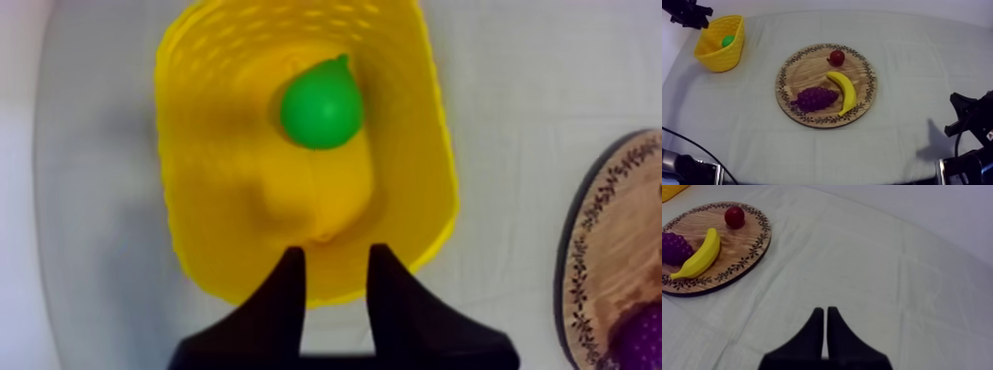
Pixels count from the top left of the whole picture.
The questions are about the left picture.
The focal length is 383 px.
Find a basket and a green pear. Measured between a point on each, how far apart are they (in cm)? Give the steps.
Basket: pixel (427, 188), depth ≈ 26.4 cm
Green pear: pixel (321, 103), depth ≈ 27.8 cm
Difference in the image plane ≈ 9.8 cm
Depth difference = 27.8 - 26.4 = 1.4 cm
Distance = sqrt(difference in the image plane^2 + depth difference^2) = sqrt(9.8^2 + 1.4^2) = 9.9 cm
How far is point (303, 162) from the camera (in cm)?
34.3
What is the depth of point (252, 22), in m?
0.28
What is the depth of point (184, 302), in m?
0.35
